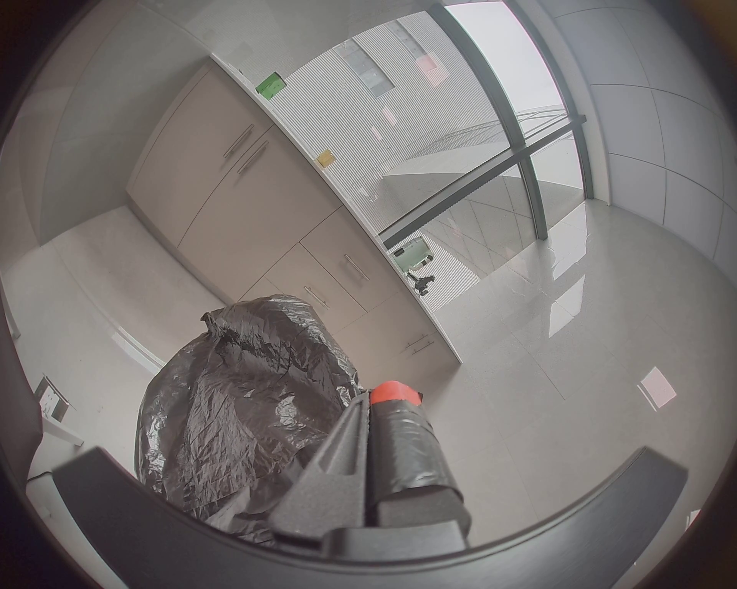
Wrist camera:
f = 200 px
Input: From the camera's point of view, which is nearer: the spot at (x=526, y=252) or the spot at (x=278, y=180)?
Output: The spot at (x=278, y=180).
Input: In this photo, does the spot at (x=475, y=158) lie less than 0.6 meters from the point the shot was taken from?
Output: No.
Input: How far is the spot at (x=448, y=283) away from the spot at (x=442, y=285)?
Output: 0.058 meters.
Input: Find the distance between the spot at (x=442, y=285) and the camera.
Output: 1.616 meters.
